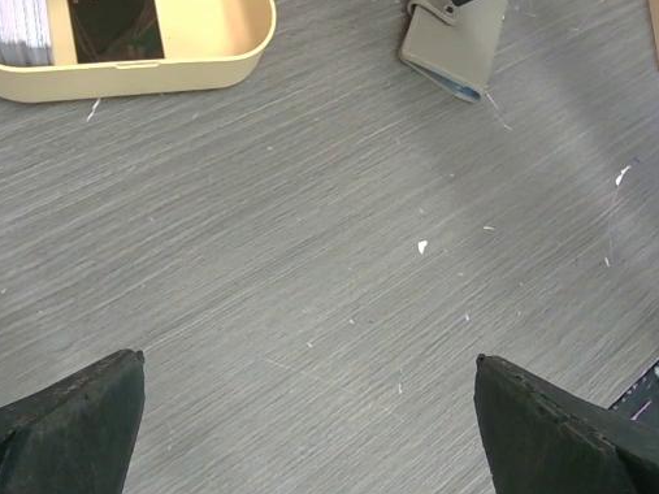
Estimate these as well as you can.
(1) Which side of centre, left or right, is the only one the black card located at [112, 5] is present in?
Solution: left
(2) If you cut the photo in half but wanted to keep the black card located at [112, 5], which half would you keep, left or right?
Solution: left
